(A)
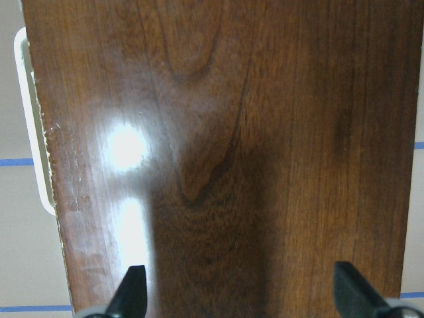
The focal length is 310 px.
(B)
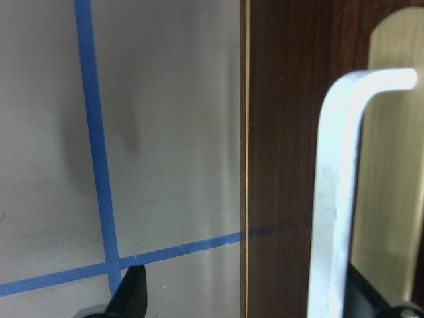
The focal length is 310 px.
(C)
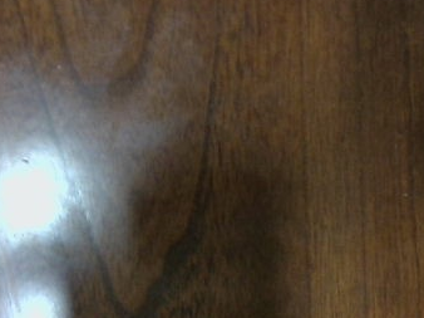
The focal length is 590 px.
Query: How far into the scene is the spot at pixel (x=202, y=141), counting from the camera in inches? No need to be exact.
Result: about 8 inches
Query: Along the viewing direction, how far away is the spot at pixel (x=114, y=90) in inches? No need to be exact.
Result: about 8 inches
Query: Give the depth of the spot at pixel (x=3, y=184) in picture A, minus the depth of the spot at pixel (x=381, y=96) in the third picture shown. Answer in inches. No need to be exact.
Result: 9 inches
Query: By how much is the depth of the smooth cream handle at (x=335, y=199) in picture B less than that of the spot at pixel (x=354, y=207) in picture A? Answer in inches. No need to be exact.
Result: 4 inches
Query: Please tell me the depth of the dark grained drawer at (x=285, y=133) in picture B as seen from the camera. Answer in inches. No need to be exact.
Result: about 8 inches
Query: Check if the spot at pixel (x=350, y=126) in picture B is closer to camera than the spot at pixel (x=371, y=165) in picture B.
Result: yes
